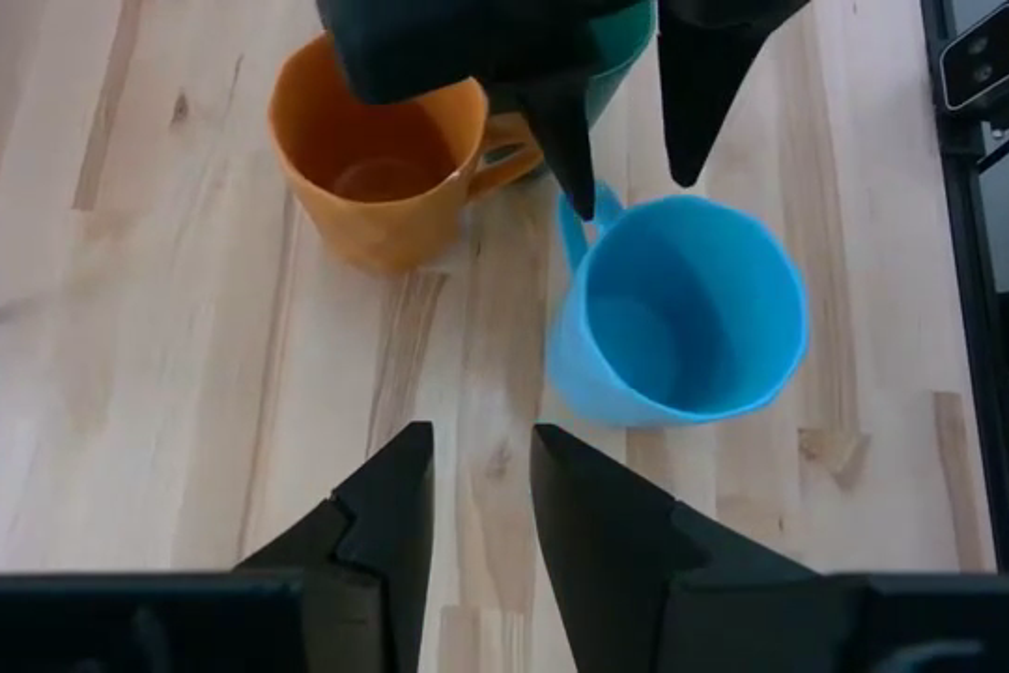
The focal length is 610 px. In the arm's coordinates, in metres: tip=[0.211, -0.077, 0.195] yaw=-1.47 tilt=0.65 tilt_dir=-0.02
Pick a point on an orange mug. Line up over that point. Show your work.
Orange mug: at (380, 159)
Where the gripper would land: (417, 498)
Error right in the picture ≈ -0.022 m
Error up in the picture ≈ 0.179 m
Picture right, in the arm's axes = (cos(yaw), sin(yaw)) = (cos(-1.47), sin(-1.47)) = (0.101, -0.995)
Picture up, in the arm's axes = (-sin(yaw), cos(yaw)) = (0.995, 0.101)
Move = error right × picture right + error up × picture up = -0.022 × (0.101, -0.995) + 0.179 × (0.995, 0.101) = (0.176, 0.040) m
Target = tip + move = (0.211, -0.077) + (0.176, 0.040) = (0.387, -0.037) m
Distance to move = √(0.176² + 0.040²) = 0.180 m
Lined up before the move (within 0.02 m)? 0.180 ≥ 0.02, so no
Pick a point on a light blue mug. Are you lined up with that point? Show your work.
Light blue mug: at (675, 348)
Where the gripper would land: (417, 498)
Error right in the picture ≈ 0.131 m
Error up in the picture ≈ 0.073 m
Picture right, in the arm's axes = (cos(yaw), sin(yaw)) = (cos(-1.47), sin(-1.47)) = (0.101, -0.995)
Picture up, in the arm's axes = (-sin(yaw), cos(yaw)) = (0.995, 0.101)
Move = error right × picture right + error up × picture up = 0.131 × (0.101, -0.995) + 0.073 × (0.995, 0.101) = (0.086, -0.123) m
Target = tip + move = (0.211, -0.077) + (0.086, -0.123) = (0.297, -0.200) m
Distance to move = √(0.086² + (-0.123)²) = 0.150 m
Lined up (within 0.02 m)? 0.150 ≥ 0.02, so no
